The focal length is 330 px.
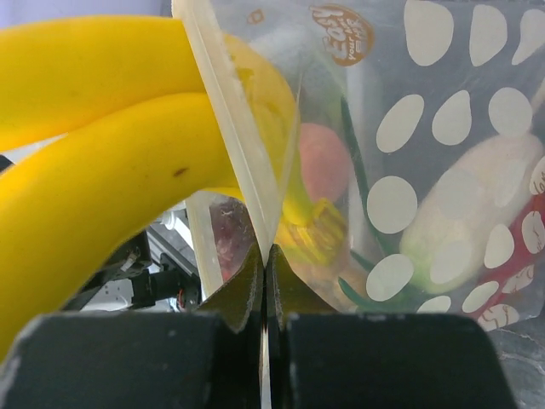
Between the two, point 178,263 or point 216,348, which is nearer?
point 216,348

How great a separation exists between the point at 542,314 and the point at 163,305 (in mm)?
761

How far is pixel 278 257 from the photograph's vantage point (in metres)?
0.12

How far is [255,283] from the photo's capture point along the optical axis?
98mm

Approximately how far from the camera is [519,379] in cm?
28.2

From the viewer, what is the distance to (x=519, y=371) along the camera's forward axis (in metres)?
0.28

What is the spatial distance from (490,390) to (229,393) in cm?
3.1

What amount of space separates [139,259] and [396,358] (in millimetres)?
338

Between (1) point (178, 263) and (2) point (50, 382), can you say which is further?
(1) point (178, 263)

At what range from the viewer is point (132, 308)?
658 mm

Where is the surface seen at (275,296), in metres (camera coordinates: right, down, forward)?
(0.001, 0.025, 0.090)

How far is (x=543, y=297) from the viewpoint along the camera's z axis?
266 mm

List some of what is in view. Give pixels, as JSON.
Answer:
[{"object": "bag", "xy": [443, 204]}, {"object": "bananas", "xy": [111, 170]}, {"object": "pale zipper strip", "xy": [234, 136]}]

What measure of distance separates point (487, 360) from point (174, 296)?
78.3 cm

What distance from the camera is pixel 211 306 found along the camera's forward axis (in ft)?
0.26

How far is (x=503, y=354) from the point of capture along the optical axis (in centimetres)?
28.9

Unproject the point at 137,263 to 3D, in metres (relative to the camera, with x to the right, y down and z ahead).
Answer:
(-0.135, 0.059, 0.335)

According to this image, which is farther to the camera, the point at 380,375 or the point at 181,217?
the point at 181,217
